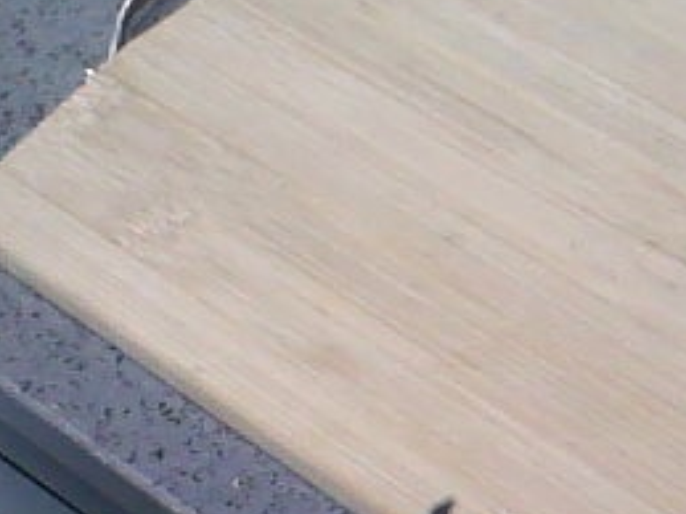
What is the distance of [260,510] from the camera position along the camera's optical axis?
34.5 centimetres

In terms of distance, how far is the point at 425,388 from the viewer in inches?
13.67

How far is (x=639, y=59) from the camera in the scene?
1.325ft

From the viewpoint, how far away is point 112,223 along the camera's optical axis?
1.246 feet

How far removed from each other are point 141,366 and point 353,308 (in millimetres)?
62

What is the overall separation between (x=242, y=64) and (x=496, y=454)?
15.0 centimetres

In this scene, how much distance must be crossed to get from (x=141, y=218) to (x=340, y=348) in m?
0.07

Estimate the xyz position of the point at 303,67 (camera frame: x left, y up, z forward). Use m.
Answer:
(0.012, 0.059, 0.407)

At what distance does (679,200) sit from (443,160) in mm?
69

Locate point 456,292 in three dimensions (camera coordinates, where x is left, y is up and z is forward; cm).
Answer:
(-3.2, -1.0, 36.2)

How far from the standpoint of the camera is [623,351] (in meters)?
0.35

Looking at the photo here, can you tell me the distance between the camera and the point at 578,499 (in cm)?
32.8

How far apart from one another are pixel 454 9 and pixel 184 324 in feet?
0.45

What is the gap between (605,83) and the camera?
39.9cm

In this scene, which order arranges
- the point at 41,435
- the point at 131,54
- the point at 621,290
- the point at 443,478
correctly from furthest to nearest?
1. the point at 131,54
2. the point at 41,435
3. the point at 621,290
4. the point at 443,478

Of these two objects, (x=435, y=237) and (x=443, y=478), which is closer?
(x=443, y=478)

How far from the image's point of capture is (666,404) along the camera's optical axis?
34.1 centimetres

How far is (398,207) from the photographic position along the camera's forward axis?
0.38 metres

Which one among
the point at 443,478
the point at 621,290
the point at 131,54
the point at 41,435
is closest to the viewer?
the point at 443,478

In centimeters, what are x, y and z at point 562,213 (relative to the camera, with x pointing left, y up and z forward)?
(-6.3, 1.3, 37.5)

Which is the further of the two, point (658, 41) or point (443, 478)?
point (658, 41)

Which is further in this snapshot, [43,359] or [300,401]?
[43,359]
